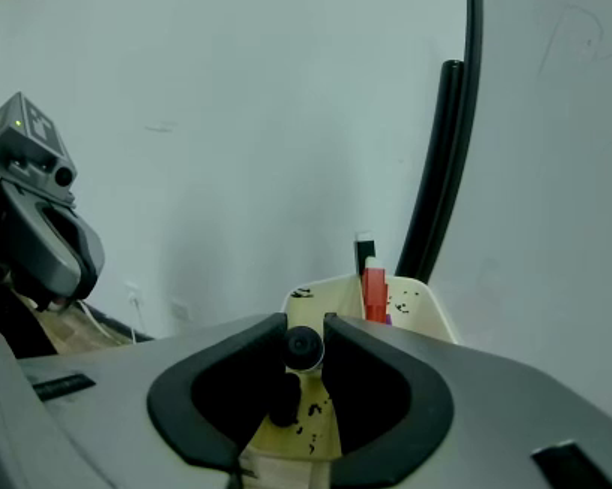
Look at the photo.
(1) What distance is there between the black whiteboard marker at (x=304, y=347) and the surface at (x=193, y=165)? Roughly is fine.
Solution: 66 cm
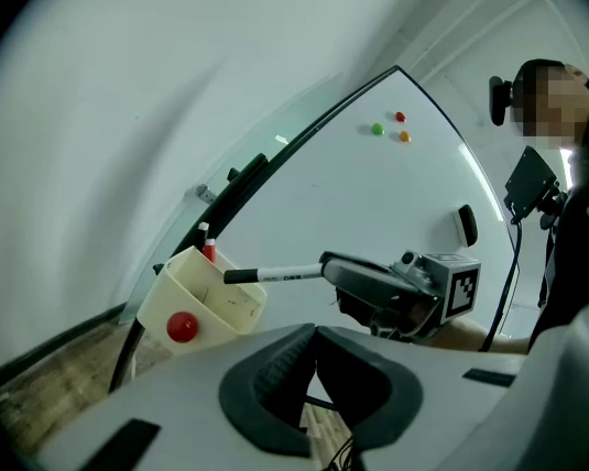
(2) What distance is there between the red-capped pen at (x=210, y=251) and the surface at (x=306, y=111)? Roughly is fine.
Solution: 121 cm
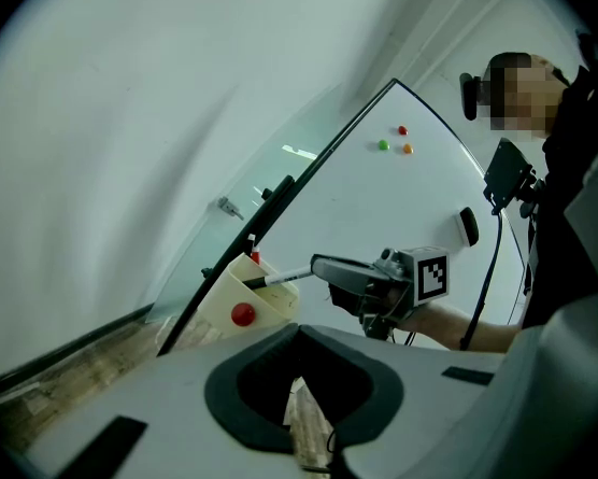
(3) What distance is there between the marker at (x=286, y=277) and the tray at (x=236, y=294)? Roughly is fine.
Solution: 7 cm
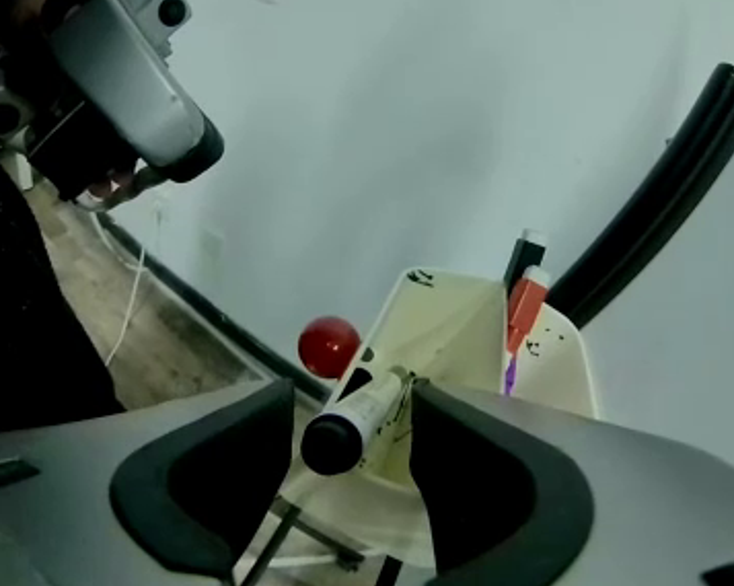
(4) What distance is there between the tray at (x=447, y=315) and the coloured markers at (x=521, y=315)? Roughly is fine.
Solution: 5 cm
